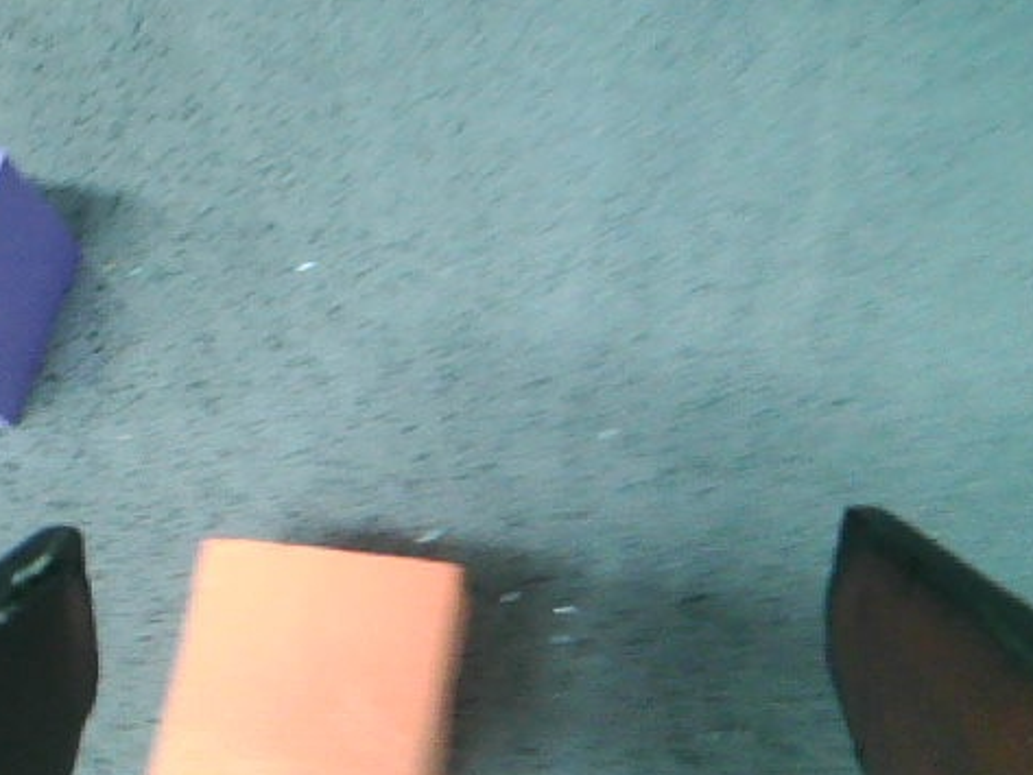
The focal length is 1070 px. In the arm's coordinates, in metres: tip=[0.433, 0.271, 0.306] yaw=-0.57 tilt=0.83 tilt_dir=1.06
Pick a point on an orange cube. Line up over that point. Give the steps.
Orange cube: pixel (302, 743)
Spot straight below the gripper: (530, 750)
Error right in the image ≈ -0.046 m
Error up in the image ≈ -0.003 m
Image right, in the arm's axes = (cos(yaw), sin(yaw)) = (cos(-0.57), sin(-0.57)) = (0.842, -0.540)
Image up, in the arm's axes = (-sin(yaw), cos(yaw)) = (0.540, 0.842)
Move = error right × image right + error up × image up = -0.046 × (0.842, -0.540) + (-0.003) × (0.540, 0.842) = (-0.040, 0.022) m
Goal = tip + move = (0.433, 0.271) + (-0.040, 0.022) = (0.393, 0.293) m
Length of the move = √((-0.040)² + 0.022²) = 0.046 m
Lined up before the move (within 0.02 m)? 0.046 ≥ 0.02, so no
